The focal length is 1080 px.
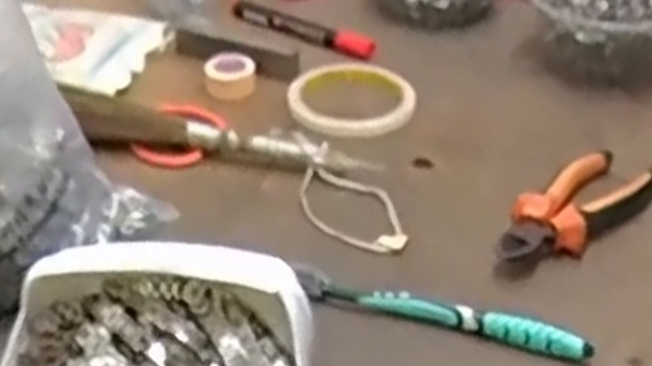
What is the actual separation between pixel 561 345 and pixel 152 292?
0.746 feet

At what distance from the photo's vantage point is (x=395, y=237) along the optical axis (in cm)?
68.8

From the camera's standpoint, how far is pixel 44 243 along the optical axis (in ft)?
1.999

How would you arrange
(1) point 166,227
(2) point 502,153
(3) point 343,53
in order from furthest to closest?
(3) point 343,53 > (2) point 502,153 > (1) point 166,227

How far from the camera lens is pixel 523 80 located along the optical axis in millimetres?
873

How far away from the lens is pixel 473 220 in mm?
713

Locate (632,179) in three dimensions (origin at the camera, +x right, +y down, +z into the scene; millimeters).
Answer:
(212, -2, 745)

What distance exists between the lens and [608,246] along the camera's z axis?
690mm

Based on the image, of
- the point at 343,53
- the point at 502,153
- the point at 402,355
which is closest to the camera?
the point at 402,355

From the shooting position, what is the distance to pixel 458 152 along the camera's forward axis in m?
0.786

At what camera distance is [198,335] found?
531 mm

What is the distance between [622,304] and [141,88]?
0.414m

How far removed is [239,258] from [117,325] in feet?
0.230

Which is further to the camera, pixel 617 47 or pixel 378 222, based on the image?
pixel 617 47

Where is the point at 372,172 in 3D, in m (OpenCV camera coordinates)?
(0.032, -0.007, 0.737)

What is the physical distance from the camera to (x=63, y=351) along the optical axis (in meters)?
0.532

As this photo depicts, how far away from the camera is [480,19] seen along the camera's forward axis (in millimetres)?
976

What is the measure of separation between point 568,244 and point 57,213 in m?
0.313

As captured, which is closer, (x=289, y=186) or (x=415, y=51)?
(x=289, y=186)

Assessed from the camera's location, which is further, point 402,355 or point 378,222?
point 378,222

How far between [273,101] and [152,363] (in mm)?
373

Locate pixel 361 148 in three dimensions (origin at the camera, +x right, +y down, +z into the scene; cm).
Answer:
(2.6, -2.6, 79.5)

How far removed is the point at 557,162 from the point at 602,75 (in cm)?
12.6
